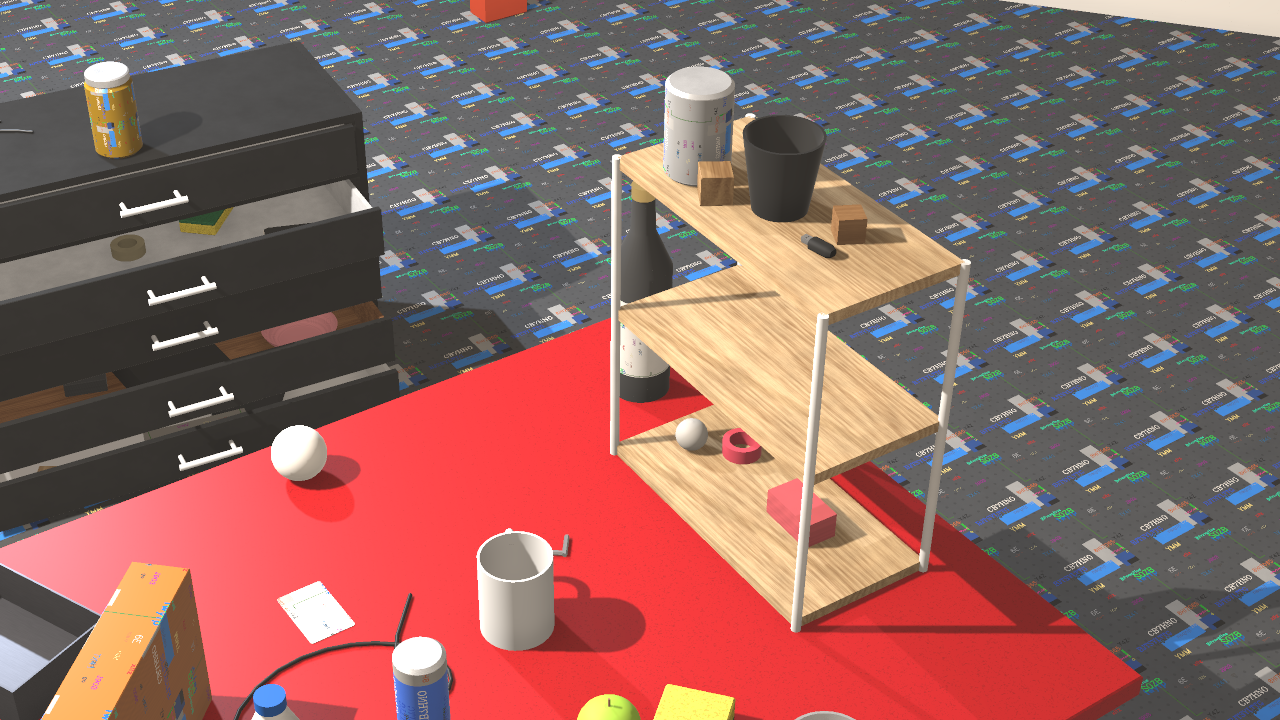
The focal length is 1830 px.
camera range to the ball located at (299, 453): 7.1 ft.
the can located at (697, 121) z distance from camera: 6.3 ft.
the cup located at (782, 165) z distance from camera: 6.1 ft.
the card located at (315, 612) distance to camera: 6.6 ft.
camera depth of the spot at (395, 555): 6.9 ft.
